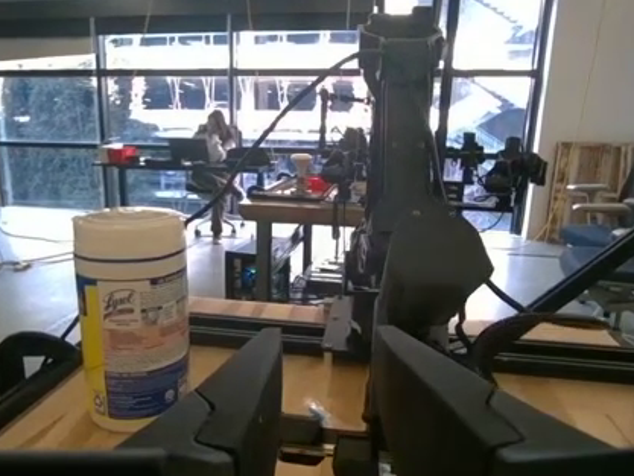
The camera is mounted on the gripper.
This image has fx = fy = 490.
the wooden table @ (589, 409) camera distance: 22 in
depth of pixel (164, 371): 19 in
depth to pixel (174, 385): 19 in
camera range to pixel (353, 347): 25 in
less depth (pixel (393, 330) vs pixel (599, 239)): pixel (393, 330)
